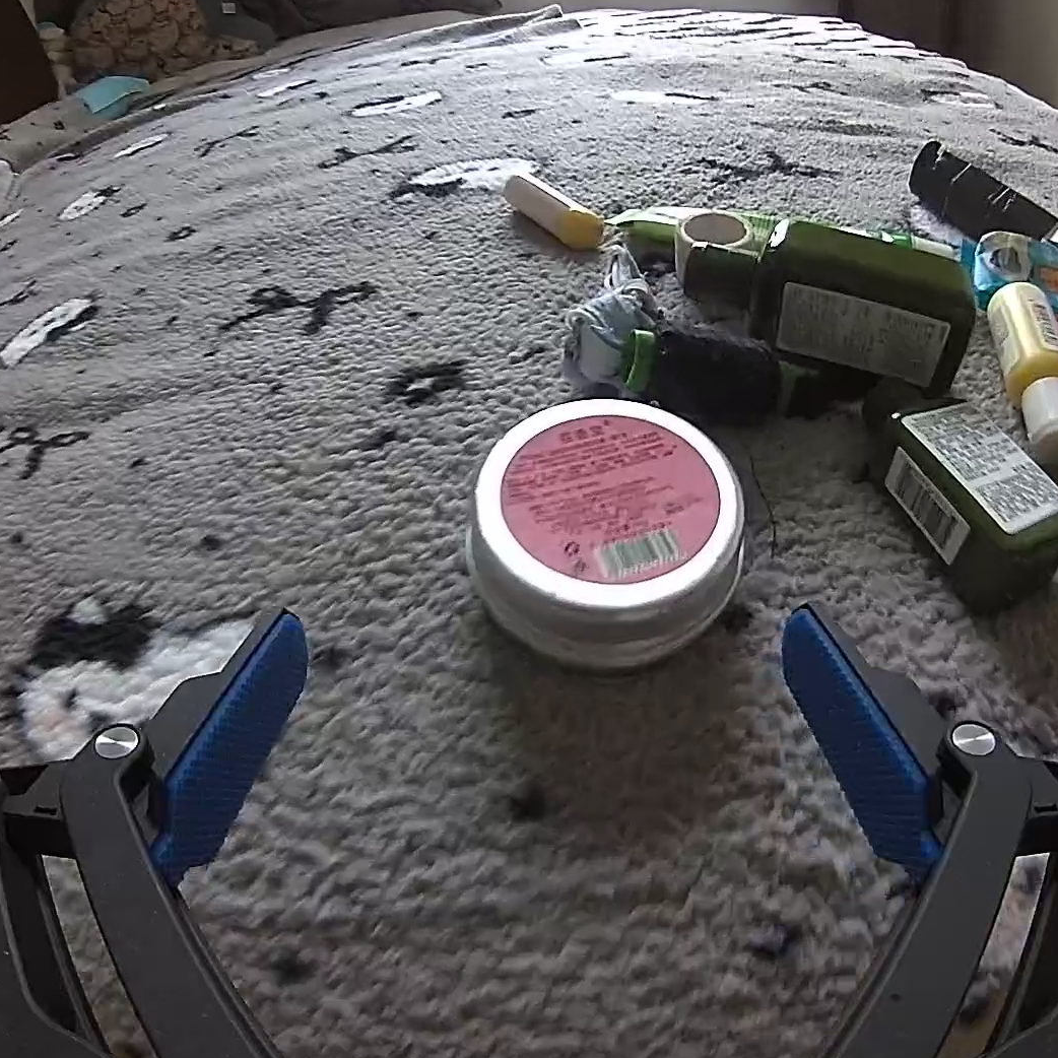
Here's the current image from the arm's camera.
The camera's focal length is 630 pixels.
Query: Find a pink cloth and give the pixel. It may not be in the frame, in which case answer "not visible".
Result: not visible
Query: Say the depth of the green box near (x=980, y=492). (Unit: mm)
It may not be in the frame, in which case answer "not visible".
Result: 135 mm
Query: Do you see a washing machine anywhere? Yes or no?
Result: no
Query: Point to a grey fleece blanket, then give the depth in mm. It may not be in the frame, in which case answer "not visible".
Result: (x=244, y=416), 221 mm
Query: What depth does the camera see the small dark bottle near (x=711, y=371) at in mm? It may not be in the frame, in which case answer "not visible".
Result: 183 mm
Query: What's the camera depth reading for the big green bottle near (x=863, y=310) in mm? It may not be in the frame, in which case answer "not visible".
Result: 187 mm
